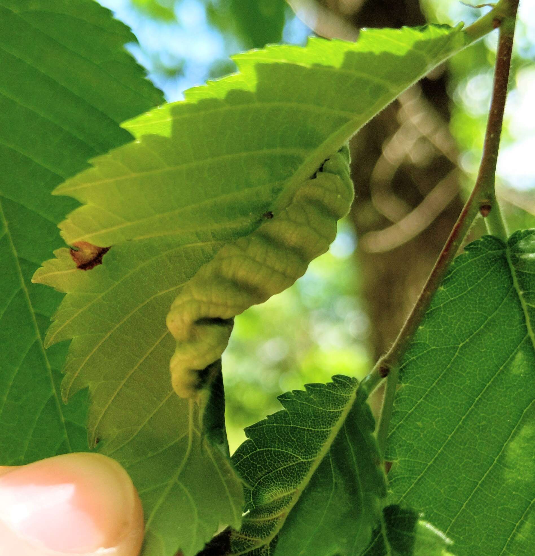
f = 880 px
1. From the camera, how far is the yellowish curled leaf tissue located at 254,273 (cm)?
12.5 cm
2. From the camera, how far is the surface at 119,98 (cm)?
15.4 cm
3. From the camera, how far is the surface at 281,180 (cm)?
13.5 cm
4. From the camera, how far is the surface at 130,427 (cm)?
13.9 cm
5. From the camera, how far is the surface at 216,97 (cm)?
12.4 cm
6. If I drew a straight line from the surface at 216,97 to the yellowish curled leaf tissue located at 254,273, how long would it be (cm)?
2.6 cm
